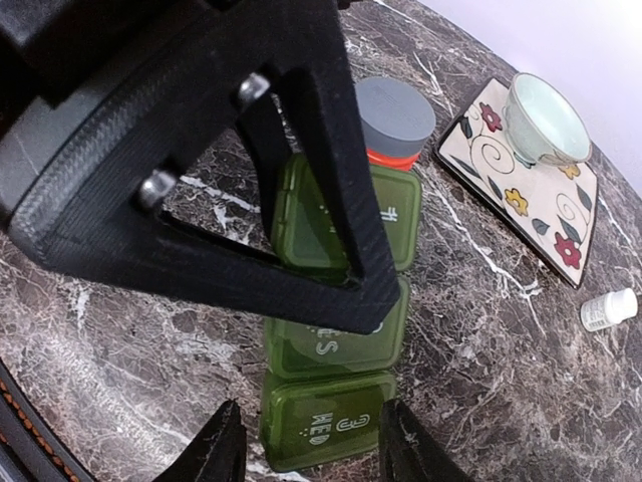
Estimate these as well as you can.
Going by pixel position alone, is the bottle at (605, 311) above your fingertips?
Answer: yes
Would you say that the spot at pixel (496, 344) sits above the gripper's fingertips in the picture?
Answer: yes
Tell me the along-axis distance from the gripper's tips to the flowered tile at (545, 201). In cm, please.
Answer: ~24.3 cm
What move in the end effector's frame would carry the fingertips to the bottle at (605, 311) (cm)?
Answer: right 28.7 cm, down 8.1 cm and forward 13.2 cm
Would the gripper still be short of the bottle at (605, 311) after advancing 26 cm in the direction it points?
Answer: no
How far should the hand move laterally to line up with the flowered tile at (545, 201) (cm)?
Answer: right 25.5 cm
